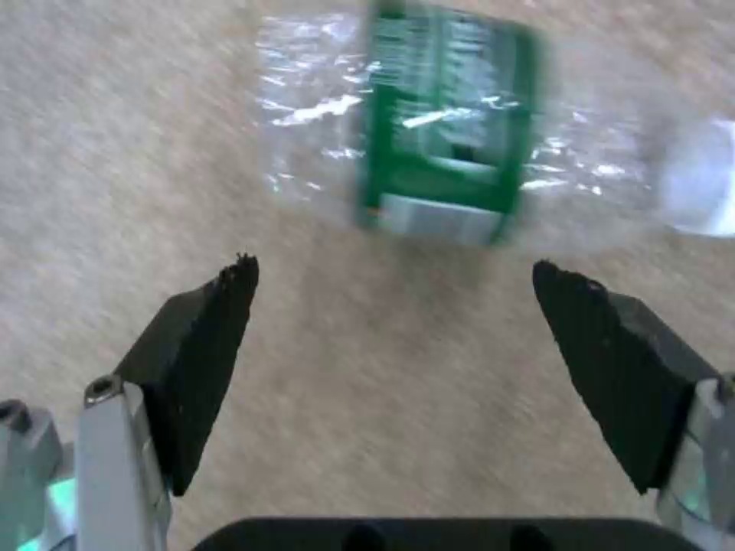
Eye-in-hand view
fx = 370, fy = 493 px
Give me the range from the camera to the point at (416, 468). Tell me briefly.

16.8 cm from the camera.

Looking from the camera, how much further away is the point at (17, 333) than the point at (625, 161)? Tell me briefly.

My estimate is 2.4 cm.

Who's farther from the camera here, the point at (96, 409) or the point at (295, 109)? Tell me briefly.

The more distant is the point at (295, 109).

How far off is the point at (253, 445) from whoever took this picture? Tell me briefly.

That's 17.2 cm.

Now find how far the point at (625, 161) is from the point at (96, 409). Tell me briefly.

Around 18.7 cm.

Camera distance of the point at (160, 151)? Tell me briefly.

Depth: 17.1 cm.

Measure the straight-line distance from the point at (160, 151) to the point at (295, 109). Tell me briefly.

Looks like 6.6 cm.

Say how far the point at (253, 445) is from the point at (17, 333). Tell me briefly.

Around 12.2 cm.

